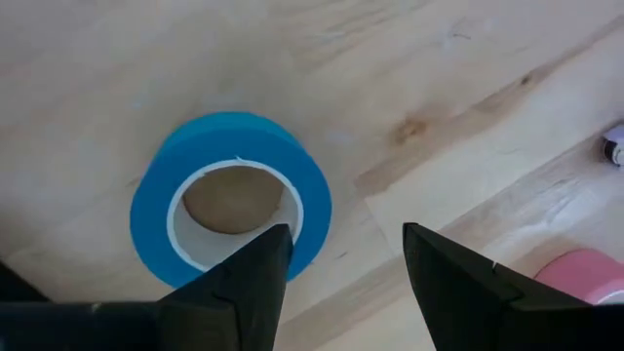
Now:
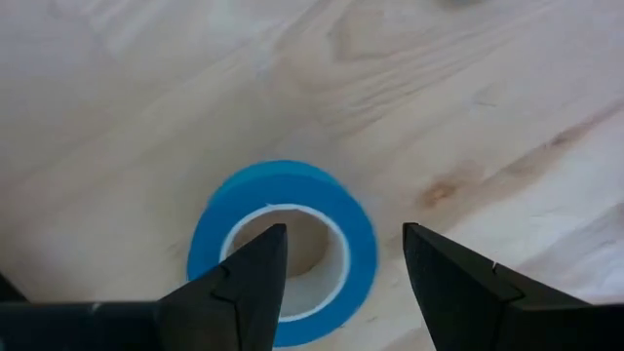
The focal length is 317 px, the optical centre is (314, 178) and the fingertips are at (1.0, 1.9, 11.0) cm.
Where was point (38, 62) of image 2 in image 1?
out of view
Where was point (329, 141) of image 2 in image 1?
[296, 74]
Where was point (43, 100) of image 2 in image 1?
out of view
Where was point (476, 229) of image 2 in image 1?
[443, 167]
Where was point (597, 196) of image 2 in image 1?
[557, 135]
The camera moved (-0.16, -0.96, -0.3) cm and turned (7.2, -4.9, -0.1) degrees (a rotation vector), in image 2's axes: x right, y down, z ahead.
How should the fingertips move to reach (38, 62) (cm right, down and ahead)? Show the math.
Same point in image 1: out of view, so can't triangulate
Depth ~ 10.1 cm
Right of the camera = (x - centre x) * depth / focal length = (38 - 314) * 10.1 / 317 = -8.8 cm
Down from the camera = (y - centre y) * depth / focal length = (62 - 178) * 10.1 / 317 = -3.7 cm
From the fingertips = (right, down, depth) - fingertips = (-8.8, -3.7, 10.1) - (1.0, 1.9, 11.0) = (-9.8, -5.6, -0.9) cm
Would the fingertips close on that exact spot? no
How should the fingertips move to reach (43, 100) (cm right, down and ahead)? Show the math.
Same point in image 1: out of view, so can't triangulate
Depth ~ 10.3 cm
Right of the camera = (x - centre x) * depth / focal length = (43 - 314) * 10.3 / 317 = -8.8 cm
Down from the camera = (y - centre y) * depth / focal length = (100 - 178) * 10.3 / 317 = -2.5 cm
From the fingertips = (right, down, depth) - fingertips = (-8.8, -2.5, 10.3) - (1.0, 1.9, 11.0) = (-9.8, -4.4, -0.7) cm
Would the fingertips close on that exact spot? no
